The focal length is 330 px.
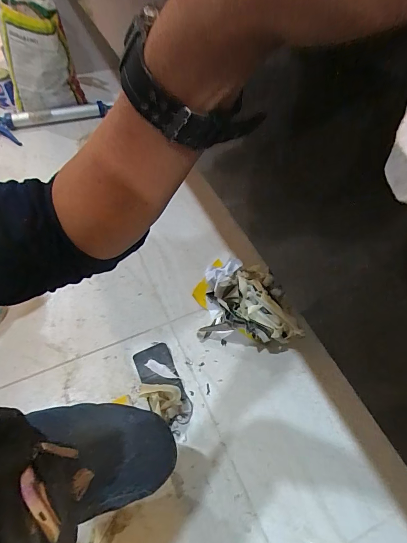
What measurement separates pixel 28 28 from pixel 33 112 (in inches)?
12.07

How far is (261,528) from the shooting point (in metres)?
0.674

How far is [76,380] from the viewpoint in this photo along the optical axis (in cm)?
84.0

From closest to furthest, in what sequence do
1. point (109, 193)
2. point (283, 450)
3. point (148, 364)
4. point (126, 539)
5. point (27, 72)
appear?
point (109, 193) < point (126, 539) < point (283, 450) < point (148, 364) < point (27, 72)

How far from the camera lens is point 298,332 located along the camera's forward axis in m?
0.872

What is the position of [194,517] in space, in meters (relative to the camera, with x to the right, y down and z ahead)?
(-0.018, 0.508, 0.690)

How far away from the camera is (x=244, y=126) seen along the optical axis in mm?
222

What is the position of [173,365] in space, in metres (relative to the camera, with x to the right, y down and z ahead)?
(-0.077, 0.245, 0.870)

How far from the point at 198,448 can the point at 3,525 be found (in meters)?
0.515

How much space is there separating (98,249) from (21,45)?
1.347m

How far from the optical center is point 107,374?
851 mm

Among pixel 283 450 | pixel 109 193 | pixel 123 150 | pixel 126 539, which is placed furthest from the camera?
pixel 283 450

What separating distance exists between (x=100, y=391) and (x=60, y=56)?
4.115 feet

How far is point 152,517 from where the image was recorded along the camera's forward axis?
0.683 metres

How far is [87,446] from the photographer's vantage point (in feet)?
1.663

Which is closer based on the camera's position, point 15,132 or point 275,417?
point 275,417

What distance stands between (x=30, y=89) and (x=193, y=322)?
1.138m

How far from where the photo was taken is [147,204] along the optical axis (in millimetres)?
235

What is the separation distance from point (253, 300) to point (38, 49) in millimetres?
1191

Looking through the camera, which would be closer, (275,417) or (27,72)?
(275,417)

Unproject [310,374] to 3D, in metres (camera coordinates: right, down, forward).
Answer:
(0.277, 0.266, 0.863)

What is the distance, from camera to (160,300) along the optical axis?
99.3 cm
